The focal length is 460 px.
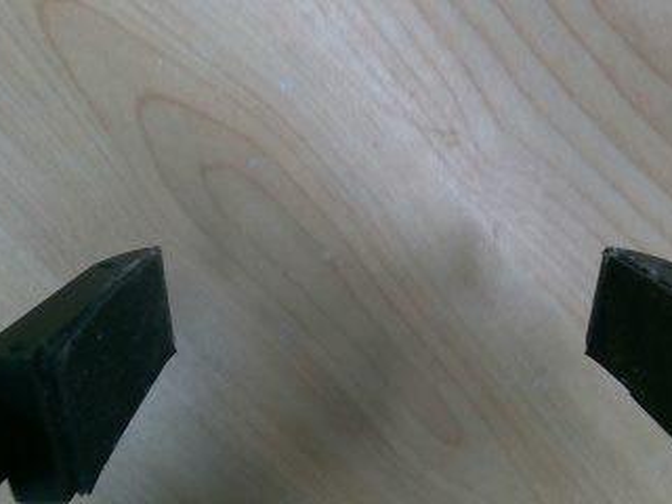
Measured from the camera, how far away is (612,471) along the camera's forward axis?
0.134 meters

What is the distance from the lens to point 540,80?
0.116 metres

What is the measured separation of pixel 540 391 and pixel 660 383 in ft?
0.203

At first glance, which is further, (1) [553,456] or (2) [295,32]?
(1) [553,456]

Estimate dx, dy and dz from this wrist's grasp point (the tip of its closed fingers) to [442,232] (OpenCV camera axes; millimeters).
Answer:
(15, -12, 9)

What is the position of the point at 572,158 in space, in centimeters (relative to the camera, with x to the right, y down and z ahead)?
(6.4, -2.5, 12.0)

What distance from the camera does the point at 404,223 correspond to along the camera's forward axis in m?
0.120

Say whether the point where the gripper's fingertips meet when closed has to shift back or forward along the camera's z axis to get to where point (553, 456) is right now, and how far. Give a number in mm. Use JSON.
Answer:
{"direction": "forward", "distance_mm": 20}

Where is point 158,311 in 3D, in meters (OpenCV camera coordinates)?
(-0.032, 0.011, 0.084)

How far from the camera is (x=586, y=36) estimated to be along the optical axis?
4.53 inches

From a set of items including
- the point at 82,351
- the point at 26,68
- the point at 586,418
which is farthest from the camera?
the point at 586,418

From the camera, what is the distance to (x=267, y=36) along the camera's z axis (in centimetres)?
11.2

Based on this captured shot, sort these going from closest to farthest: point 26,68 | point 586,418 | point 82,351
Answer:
point 82,351
point 26,68
point 586,418

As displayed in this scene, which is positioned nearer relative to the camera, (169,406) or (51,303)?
(51,303)

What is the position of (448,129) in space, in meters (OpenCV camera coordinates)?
(0.029, -0.032, 0.117)

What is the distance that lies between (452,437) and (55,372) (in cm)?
10.7

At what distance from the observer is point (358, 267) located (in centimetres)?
12.1

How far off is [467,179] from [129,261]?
0.083 m

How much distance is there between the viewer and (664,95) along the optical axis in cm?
11.9

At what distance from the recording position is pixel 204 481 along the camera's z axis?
12.8 cm

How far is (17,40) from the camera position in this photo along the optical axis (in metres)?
0.109

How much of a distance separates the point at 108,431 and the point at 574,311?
0.384 feet

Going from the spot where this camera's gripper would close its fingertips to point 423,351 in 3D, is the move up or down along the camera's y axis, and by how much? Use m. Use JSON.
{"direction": "down", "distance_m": 0.021}

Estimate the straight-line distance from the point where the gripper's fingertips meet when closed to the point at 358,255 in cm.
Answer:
1.3

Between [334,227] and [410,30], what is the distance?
53 mm

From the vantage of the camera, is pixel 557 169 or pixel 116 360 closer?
pixel 116 360

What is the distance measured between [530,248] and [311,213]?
0.060m
